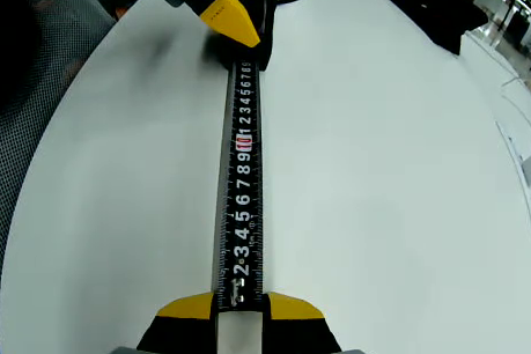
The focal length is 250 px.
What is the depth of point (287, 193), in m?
0.16
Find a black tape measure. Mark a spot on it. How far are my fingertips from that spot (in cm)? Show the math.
Where the fingertips would meet: pixel (247, 284), depth ≈ 12.5 cm
Black tape measure: pixel (242, 230), depth ≈ 12.3 cm
Forward = object depth - fingertip depth = 12.3 - 12.5 = -0.2 cm
Right of the fingertips ≈ -0.3 cm
Down from the fingertips ≈ -3.2 cm
Straight-line distance = √(forward² + right² + down²) = √((-0.2)² + (-0.3)² + (-3.2)²) = 3.2 cm
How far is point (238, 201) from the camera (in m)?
0.13
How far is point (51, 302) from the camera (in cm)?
11.6
